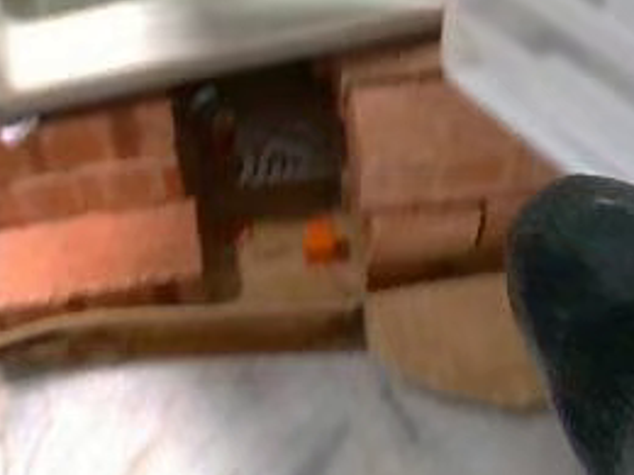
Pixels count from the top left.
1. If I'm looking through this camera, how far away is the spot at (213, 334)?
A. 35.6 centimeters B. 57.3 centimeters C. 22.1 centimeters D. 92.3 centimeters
D
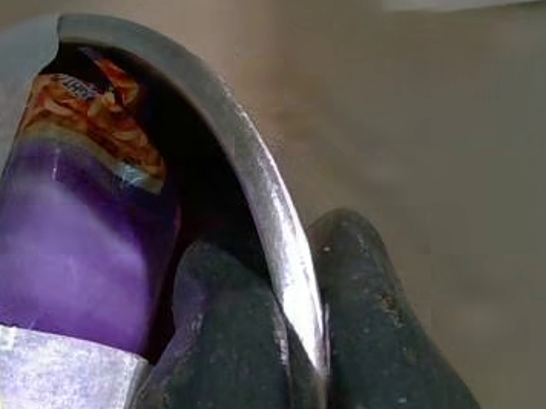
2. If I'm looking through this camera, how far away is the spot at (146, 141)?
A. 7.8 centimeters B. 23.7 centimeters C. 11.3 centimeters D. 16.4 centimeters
C
